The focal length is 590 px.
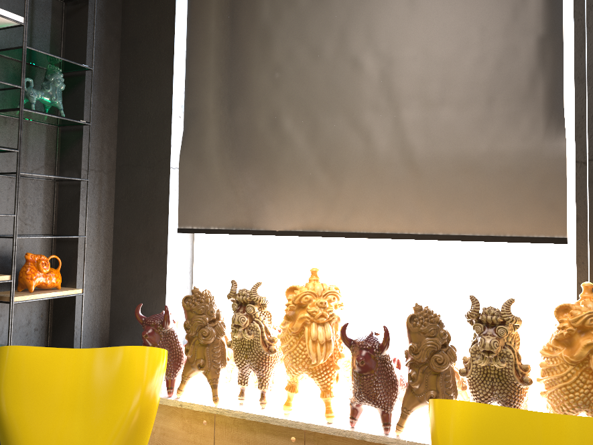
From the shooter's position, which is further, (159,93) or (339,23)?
(159,93)

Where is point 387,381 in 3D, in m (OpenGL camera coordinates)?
(0.37, -0.64, -2.43)

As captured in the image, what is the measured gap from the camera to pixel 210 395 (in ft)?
9.65

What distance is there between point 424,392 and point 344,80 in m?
1.68

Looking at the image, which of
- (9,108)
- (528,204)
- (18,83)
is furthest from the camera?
(18,83)

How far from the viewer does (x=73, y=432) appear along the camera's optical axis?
7.31ft

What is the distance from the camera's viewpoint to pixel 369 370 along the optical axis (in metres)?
2.40

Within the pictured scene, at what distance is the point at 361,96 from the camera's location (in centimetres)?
316

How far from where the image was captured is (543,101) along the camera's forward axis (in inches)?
109

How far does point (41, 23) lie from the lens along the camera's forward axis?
3.50 meters

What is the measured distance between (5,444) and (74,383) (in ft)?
0.97

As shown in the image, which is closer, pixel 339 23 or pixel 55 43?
pixel 339 23

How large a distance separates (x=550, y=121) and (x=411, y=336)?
1252mm

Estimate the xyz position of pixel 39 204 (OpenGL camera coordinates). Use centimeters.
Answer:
(-154, 11, -354)

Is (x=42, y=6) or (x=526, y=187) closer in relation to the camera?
(x=526, y=187)

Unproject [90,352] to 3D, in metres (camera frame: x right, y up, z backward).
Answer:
(-0.80, -0.50, -2.33)

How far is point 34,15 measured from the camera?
3.45 meters

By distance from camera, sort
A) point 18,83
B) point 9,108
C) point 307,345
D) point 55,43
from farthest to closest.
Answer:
point 55,43, point 18,83, point 9,108, point 307,345

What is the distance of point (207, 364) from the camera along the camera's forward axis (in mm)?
2784

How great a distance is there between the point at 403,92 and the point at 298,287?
1204mm

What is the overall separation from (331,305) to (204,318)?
631 millimetres

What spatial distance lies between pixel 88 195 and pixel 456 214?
220cm

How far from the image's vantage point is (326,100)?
10.6 feet
